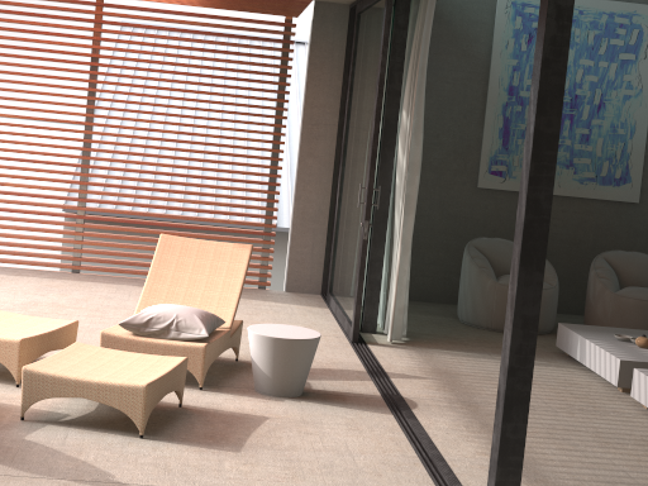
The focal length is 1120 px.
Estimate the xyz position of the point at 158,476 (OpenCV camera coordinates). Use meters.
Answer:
(-0.78, 1.10, 5.36)

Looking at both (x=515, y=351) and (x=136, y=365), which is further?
(x=136, y=365)

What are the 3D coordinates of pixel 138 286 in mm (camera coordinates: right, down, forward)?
(-1793, 418, 10837)

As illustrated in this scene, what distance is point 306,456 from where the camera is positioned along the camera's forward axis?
5927 millimetres

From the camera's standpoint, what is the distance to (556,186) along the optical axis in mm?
11591

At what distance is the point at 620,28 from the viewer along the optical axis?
11463 mm

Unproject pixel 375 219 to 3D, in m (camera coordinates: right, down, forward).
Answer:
(0.43, -0.20, 9.41)

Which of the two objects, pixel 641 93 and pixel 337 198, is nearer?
pixel 337 198

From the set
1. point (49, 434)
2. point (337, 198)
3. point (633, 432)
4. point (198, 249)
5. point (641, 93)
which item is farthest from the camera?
point (641, 93)

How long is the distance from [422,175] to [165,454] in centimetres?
630

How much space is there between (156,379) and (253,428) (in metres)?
0.67

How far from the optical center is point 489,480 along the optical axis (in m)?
5.26

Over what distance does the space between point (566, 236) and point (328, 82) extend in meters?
2.95

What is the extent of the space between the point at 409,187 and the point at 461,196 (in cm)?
252

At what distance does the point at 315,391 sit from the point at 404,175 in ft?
8.10

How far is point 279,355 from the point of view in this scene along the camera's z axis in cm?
702

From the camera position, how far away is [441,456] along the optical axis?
6100mm

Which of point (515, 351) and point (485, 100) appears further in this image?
point (485, 100)

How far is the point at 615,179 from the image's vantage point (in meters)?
11.6

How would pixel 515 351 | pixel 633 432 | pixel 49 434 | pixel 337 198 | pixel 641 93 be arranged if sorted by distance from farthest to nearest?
1. pixel 641 93
2. pixel 337 198
3. pixel 633 432
4. pixel 49 434
5. pixel 515 351

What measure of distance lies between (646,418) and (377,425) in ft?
6.52

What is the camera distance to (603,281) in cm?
1047

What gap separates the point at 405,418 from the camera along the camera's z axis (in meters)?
6.86
